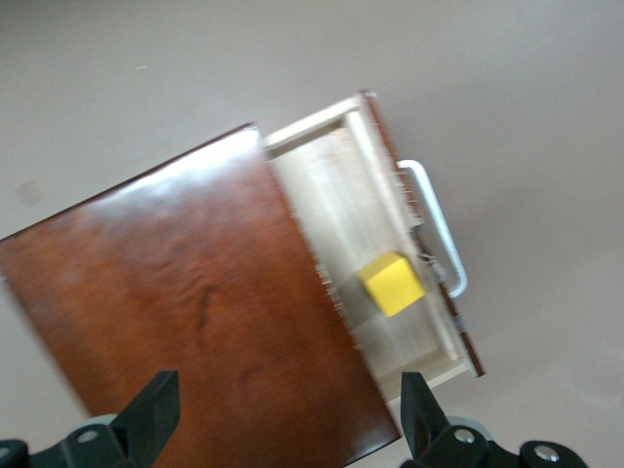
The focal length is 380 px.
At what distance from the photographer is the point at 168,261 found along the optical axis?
335 millimetres

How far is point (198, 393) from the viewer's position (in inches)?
13.99

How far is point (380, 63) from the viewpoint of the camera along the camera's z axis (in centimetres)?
53.1

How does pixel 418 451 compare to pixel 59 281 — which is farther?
pixel 59 281

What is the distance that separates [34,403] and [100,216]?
1.370ft

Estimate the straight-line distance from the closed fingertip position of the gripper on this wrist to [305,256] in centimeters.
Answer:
18.7

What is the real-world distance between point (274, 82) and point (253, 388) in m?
0.394

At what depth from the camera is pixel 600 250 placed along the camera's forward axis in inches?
23.74

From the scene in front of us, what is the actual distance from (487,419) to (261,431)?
444 millimetres

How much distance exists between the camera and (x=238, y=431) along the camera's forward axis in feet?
1.197

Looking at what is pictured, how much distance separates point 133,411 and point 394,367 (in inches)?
15.61

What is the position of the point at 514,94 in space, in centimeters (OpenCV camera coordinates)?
(29.5, -21.3, 55.5)

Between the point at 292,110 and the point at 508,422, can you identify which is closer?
the point at 292,110

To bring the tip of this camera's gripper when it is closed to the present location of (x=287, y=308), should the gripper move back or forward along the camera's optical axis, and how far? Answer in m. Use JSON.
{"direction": "forward", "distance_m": 0.187}

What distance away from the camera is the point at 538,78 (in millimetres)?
555

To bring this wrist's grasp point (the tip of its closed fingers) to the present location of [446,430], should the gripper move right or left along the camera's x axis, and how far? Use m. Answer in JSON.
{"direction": "right", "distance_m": 0.048}

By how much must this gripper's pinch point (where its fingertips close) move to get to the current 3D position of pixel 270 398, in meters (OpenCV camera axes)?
(-0.033, 0.092, 0.199)

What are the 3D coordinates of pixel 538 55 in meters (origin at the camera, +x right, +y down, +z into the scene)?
(0.328, -0.269, 0.550)

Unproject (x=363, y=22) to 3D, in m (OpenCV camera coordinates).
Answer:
(0.067, -0.299, 0.521)

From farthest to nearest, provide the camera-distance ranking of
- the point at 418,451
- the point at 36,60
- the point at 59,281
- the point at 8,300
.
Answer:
the point at 8,300 → the point at 36,60 → the point at 59,281 → the point at 418,451

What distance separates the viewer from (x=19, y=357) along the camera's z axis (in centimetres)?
54.3

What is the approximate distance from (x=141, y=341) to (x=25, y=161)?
0.345 meters

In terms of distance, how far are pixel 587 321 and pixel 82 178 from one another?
31.80 inches

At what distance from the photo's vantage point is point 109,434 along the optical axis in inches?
4.18

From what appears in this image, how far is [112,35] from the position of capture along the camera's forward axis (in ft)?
1.617

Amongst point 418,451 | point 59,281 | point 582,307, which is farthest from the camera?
point 582,307

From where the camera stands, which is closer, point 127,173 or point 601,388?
point 127,173
